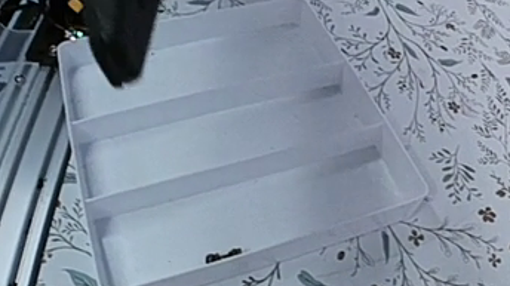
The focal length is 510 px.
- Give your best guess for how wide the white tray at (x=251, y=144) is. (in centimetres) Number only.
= 26.9
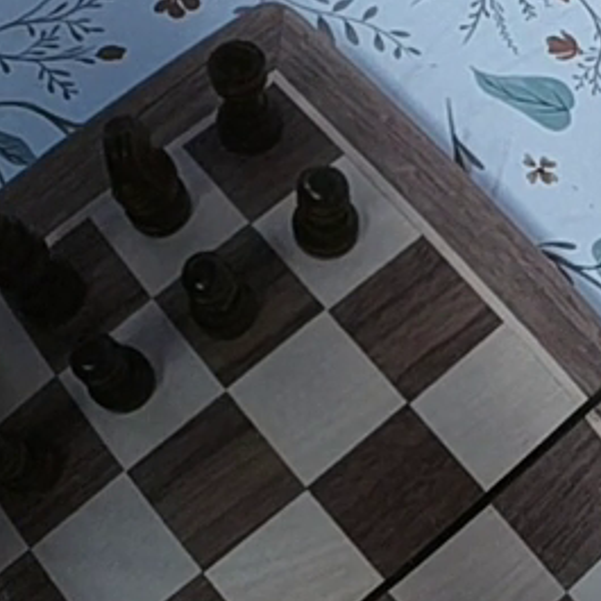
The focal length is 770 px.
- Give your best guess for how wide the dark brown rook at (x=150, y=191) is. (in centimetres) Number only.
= 1.5
